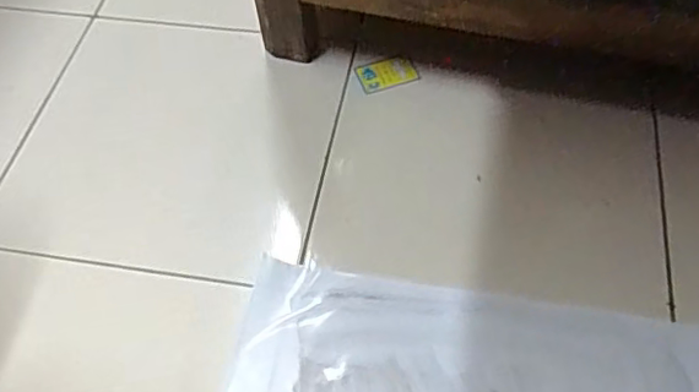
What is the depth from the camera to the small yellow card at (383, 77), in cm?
69.8
